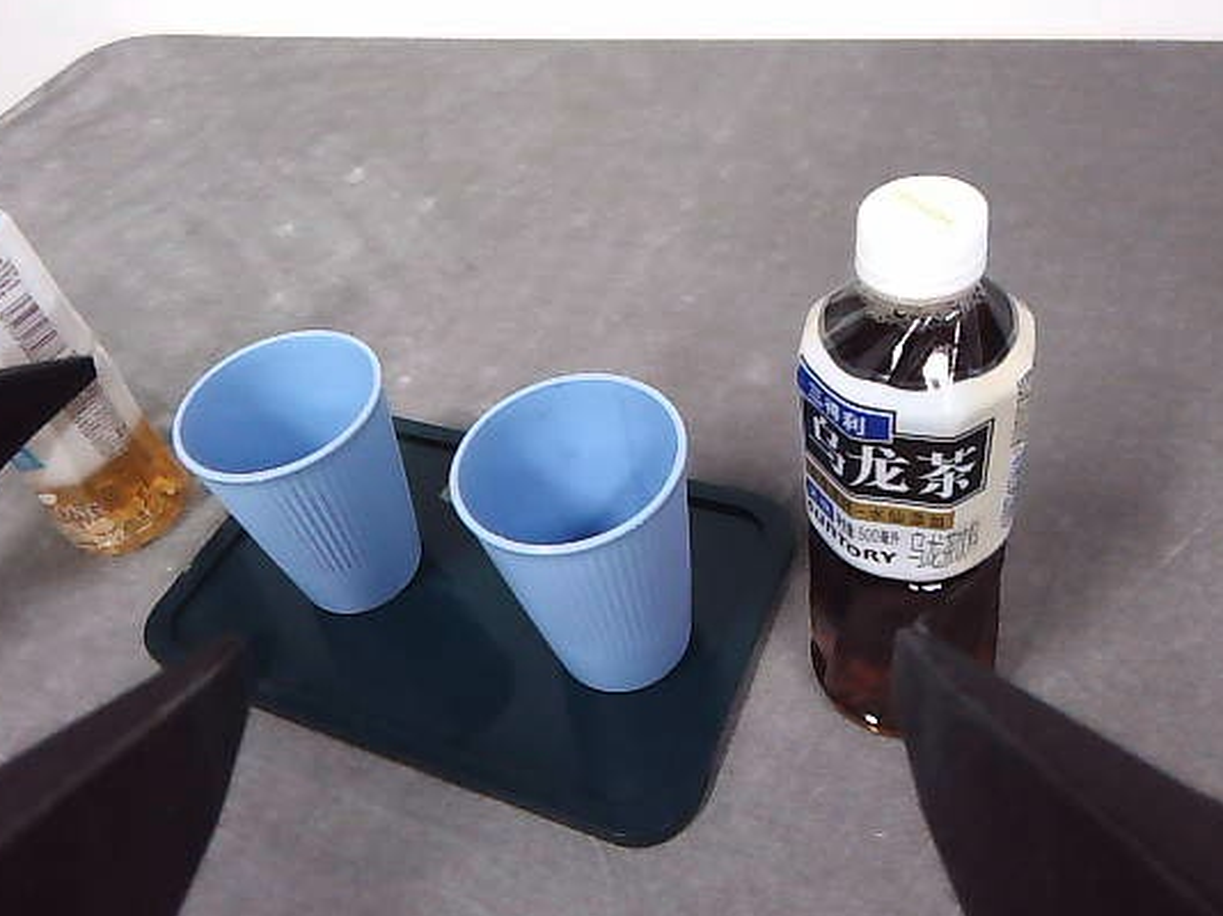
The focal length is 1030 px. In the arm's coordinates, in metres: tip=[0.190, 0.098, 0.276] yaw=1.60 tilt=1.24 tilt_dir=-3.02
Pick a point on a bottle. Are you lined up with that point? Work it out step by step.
Bottle: at (914, 362)
Where the gripper would land if lowered vertically: below the image
Error right in the image ≈ 0.069 m
Error up in the image ≈ 0.132 m
Image right, in the arm's axes = (cos(yaw), sin(yaw)) = (cos(1.60), sin(1.60)) = (-0.029, 1.000)
Image up, in the arm's axes = (-sin(yaw), cos(yaw)) = (-1.000, -0.029)
Move = error right * image right + error up * image up = 0.069 * (-0.029, 1.000) + 0.132 * (-1.000, -0.029) = (-0.134, 0.065) m
Goal = tip + move = (0.190, 0.098) + (-0.134, 0.065) = (0.056, 0.163) m
Distance to move = sqrt((-0.134)^2 + 0.065^2) = 0.149 m
Lined up (within 0.02 m)? 0.149 >= 0.02, so no
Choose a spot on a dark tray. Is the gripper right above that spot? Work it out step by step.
Dark tray: at (443, 678)
Where the gripper would land if lowered vertically: below the image
Error right in the image ≈ -0.114 m
Error up in the image ≈ 0.175 m
Image right, in the arm's axes = (cos(yaw), sin(yaw)) = (cos(1.60), sin(1.60)) = (-0.029, 1.000)
Image up, in the arm's axes = (-sin(yaw), cos(yaw)) = (-1.000, -0.029)
Move = error right * image right + error up * image up = -0.114 * (-0.029, 1.000) + 0.175 * (-1.000, -0.029) = (-0.172, -0.119) m
Goal = tip + move = (0.190, 0.098) + (-0.172, -0.119) = (0.018, -0.021) m
Distance to move = sqrt((-0.172)^2 + (-0.119)^2) = 0.209 m
Lined up (within 0.02 m)? 0.209 >= 0.02, so no
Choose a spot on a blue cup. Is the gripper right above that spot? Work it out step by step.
Blue cup: at (285, 427)
Where the gripper would land if lowered vertically: below the image
Error right in the image ≈ -0.168 m
Error up in the image ≈ 0.259 m
Image right, in the arm's axes = (cos(yaw), sin(yaw)) = (cos(1.60), sin(1.60)) = (-0.029, 1.000)
Image up, in the arm's axes = (-sin(yaw), cos(yaw)) = (-1.000, -0.029)
Move = error right * image right + error up * image up = -0.168 * (-0.029, 1.000) + 0.259 * (-1.000, -0.029) = (-0.254, -0.176) m
Goal = tip + move = (0.190, 0.098) + (-0.254, -0.176) = (-0.064, -0.078) m
Distance to move = sqrt((-0.254)^2 + (-0.176)^2) = 0.309 m
Lined up (within 0.02 m)? 0.309 >= 0.02, so no
